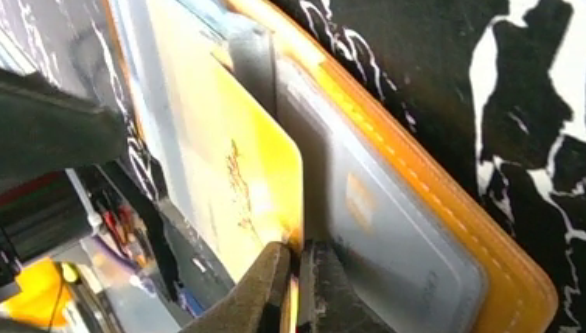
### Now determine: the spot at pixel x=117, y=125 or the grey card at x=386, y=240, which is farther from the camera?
Looks like the spot at pixel x=117, y=125.

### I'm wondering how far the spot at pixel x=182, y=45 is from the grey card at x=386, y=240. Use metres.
The distance is about 0.068 metres.

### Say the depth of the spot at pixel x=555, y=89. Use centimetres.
I'd estimate 8.3 centimetres.

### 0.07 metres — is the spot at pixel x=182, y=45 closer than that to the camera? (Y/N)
N.

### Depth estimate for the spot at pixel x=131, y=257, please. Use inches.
Approximately 16.5 inches.

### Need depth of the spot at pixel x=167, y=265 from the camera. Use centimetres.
The camera is 36.9 centimetres from the spot at pixel x=167, y=265.

